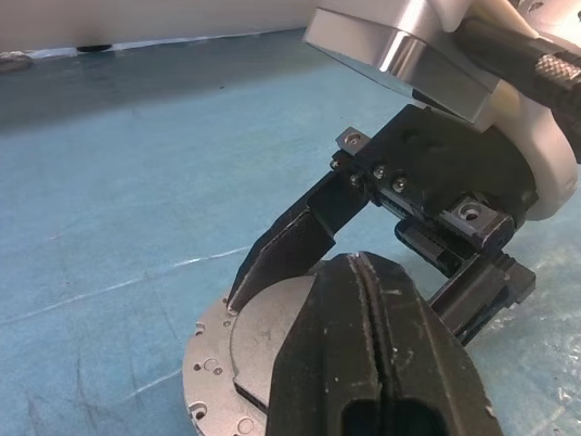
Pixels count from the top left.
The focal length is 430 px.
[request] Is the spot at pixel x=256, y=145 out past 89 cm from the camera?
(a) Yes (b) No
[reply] b
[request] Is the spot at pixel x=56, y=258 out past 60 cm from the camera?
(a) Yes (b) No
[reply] b
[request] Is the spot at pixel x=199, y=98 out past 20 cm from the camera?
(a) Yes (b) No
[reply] a
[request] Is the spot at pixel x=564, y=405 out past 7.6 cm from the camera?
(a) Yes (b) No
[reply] a
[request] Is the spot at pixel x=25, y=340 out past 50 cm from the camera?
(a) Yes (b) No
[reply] b
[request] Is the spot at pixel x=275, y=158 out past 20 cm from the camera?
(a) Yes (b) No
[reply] a
